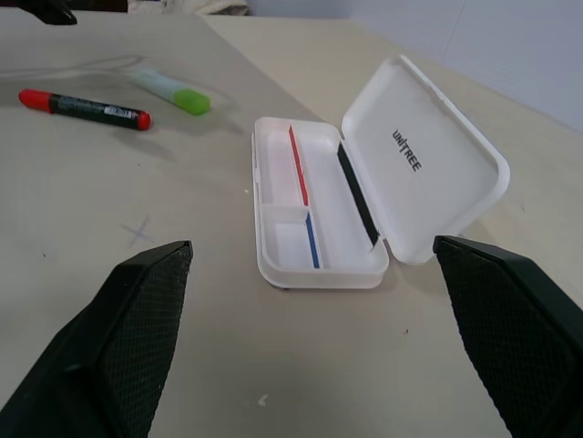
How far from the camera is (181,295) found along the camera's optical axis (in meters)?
0.096

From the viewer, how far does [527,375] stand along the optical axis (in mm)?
64

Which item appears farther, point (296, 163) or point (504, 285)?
point (296, 163)

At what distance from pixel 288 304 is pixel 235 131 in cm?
21.2

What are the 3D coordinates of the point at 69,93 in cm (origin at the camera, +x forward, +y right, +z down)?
(38.2, -23.5, -13.5)

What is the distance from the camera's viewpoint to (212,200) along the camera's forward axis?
0.290m

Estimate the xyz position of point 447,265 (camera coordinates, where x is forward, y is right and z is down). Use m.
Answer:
(0.096, 0.043, 0.012)

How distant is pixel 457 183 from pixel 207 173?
0.200 m

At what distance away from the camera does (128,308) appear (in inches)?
2.51

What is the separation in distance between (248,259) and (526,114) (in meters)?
0.587

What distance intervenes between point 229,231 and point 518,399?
0.727 feet

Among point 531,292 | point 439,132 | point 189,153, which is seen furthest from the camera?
point 189,153

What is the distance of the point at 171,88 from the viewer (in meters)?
0.410

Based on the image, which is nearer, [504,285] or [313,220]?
[504,285]

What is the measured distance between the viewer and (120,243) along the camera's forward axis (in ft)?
0.791

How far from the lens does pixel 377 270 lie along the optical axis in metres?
0.239

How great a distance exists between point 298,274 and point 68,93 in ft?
1.097

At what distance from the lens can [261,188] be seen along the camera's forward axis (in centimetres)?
30.4

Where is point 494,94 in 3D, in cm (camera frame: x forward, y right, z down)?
(65.1, 37.8, -22.9)

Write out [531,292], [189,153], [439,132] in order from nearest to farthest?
[531,292]
[439,132]
[189,153]

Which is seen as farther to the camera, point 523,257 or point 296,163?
point 296,163

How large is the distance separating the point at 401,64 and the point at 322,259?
177 millimetres

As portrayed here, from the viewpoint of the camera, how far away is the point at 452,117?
0.227 m
